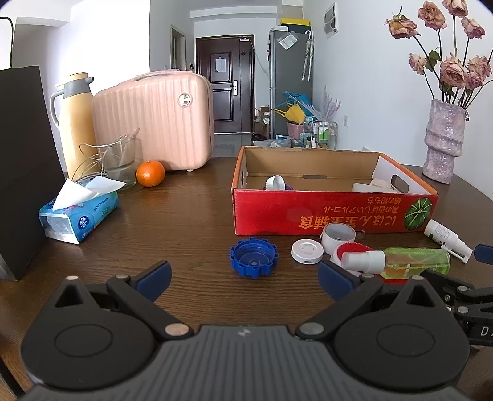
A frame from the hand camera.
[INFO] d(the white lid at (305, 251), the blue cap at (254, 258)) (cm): 6.5
